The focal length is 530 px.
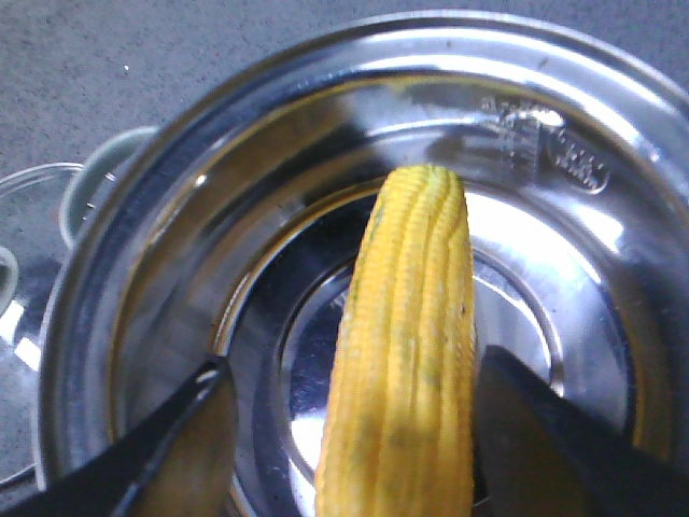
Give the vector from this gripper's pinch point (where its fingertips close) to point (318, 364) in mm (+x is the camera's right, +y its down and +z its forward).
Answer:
(-16, 26, 142)

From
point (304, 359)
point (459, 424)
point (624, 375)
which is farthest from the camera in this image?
point (304, 359)

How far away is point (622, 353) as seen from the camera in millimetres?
205

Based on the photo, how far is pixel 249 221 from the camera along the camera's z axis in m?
0.244

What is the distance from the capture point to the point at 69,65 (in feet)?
1.611

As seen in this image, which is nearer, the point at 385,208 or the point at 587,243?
the point at 385,208

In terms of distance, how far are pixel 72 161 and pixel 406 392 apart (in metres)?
0.393

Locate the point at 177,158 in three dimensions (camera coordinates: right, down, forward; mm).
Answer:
(-69, -35, 211)

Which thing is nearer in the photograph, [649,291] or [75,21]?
[649,291]

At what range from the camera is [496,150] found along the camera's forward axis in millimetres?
223

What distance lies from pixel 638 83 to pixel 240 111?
0.145m

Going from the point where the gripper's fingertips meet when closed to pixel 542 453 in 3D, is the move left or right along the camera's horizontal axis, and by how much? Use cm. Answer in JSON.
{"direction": "right", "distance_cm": 2.8}

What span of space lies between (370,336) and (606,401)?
0.386 feet

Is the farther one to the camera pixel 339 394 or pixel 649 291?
pixel 649 291

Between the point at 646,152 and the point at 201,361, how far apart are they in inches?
7.59

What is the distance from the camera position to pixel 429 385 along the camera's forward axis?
0.137m

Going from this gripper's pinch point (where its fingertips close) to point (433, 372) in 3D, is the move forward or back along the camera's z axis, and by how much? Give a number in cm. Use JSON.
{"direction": "forward", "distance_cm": 2.2}

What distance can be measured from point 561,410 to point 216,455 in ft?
0.207

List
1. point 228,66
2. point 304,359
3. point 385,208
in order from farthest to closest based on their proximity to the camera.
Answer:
point 228,66
point 304,359
point 385,208

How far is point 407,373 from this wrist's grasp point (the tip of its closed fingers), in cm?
2.6

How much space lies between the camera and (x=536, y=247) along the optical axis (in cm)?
23.5

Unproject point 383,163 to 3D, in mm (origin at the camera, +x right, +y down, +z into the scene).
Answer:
(17, -40, 249)

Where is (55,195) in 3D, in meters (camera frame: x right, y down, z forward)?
(-0.229, -0.041, 0.416)

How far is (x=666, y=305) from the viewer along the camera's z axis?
18.4cm

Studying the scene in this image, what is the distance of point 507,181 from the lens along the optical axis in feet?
0.762

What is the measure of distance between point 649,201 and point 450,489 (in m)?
0.118

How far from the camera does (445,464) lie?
0.129 m
